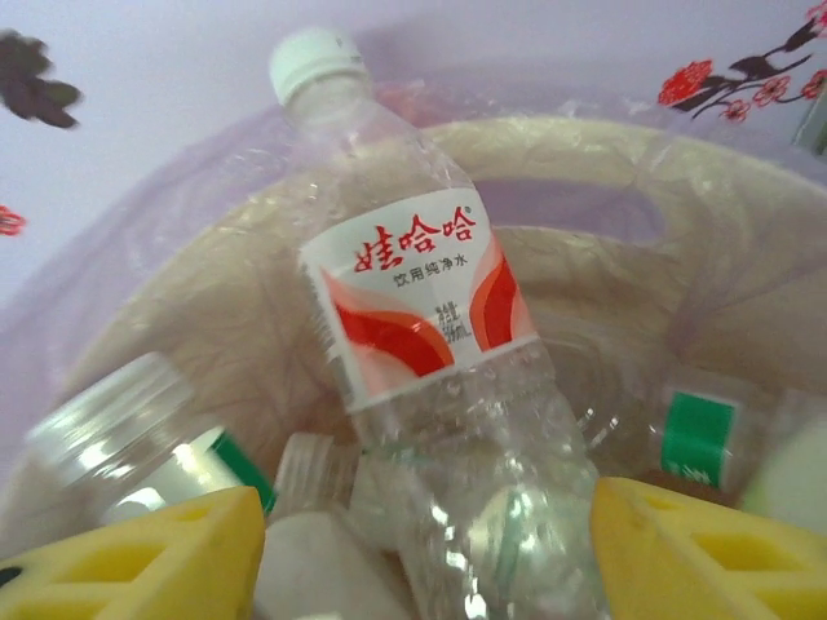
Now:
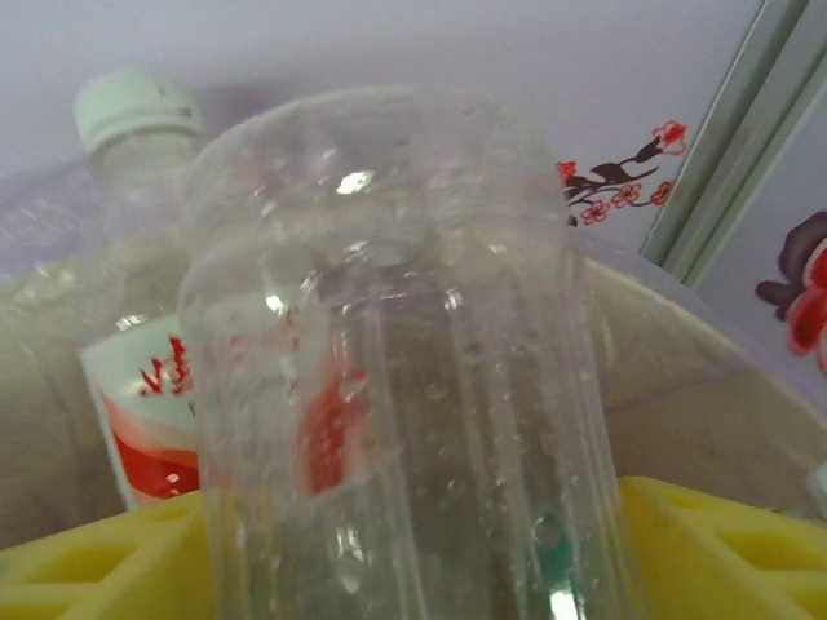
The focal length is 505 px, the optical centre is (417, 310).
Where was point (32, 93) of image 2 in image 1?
[222, 59]
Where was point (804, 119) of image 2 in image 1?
out of view
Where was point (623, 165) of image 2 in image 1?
[768, 58]
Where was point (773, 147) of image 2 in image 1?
out of view
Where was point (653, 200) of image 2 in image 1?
[804, 94]
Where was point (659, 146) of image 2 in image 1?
[814, 30]
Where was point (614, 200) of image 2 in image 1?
[756, 98]
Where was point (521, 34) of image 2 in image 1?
out of view
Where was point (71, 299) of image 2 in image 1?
[275, 220]
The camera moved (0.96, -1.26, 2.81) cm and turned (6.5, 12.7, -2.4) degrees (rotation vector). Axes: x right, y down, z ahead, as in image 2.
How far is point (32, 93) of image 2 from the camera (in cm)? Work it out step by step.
Match in image 1: (222, 59)
Lens distortion: small
With the camera's turn undone = (222, 59) rotated by (-6.5, -12.7, 2.4) degrees = (105, 92)
Parallax in x = 105 − 32 = 73 px
Pixels from centre = 105 − 417 = -312 px
Depth = (focal length × move right − pixels from centre × move ahead) ÷ parallax = (505 × 0.96 − (-312) × 2.81) ÷ 73 = (484.8 − (-876.72)) ÷ 73 = 1361.52 ÷ 73 = 18.7 cm
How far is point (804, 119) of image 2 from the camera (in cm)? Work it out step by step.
Match in image 1: out of view, so can't triangulate
Depth by eye ≈ 26.5 cm
